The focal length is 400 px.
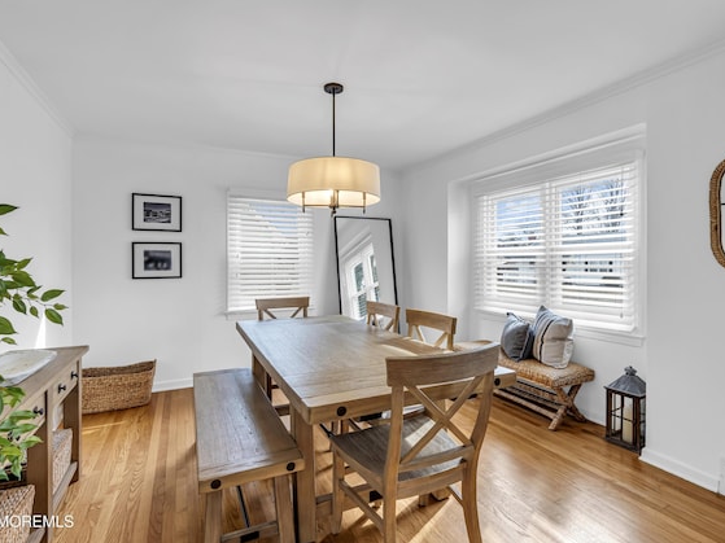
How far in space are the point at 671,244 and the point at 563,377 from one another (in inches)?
45.7

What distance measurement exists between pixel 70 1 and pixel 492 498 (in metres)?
3.20

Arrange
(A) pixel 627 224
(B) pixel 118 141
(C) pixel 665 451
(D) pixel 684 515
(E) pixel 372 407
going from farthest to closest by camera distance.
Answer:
1. (B) pixel 118 141
2. (A) pixel 627 224
3. (C) pixel 665 451
4. (D) pixel 684 515
5. (E) pixel 372 407

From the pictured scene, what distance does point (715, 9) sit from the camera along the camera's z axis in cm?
191

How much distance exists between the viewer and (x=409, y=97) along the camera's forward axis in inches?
112

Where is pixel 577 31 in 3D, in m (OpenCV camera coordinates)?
(1.10, -1.22, 2.06)

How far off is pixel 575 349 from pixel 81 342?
4.28 meters

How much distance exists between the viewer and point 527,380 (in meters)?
3.21

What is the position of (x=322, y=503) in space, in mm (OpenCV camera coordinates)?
(-198, 1136, 1977)

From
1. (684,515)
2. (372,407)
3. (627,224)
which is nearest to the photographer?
(372,407)

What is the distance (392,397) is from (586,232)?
2616mm

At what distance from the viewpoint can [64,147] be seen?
10.9 feet

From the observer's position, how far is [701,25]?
203 centimetres

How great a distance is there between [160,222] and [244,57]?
2.15 metres

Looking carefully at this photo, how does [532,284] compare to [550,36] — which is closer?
[550,36]

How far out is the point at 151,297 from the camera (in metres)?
3.83

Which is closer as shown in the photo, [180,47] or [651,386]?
[180,47]

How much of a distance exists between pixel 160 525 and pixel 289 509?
2.51 ft

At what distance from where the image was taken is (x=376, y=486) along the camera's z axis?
1.56 metres

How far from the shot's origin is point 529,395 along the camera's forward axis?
134 inches

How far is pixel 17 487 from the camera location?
1.77 meters

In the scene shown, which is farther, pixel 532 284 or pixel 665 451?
pixel 532 284

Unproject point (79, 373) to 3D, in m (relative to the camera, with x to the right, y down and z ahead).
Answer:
(-1.68, 0.61, 2.38)
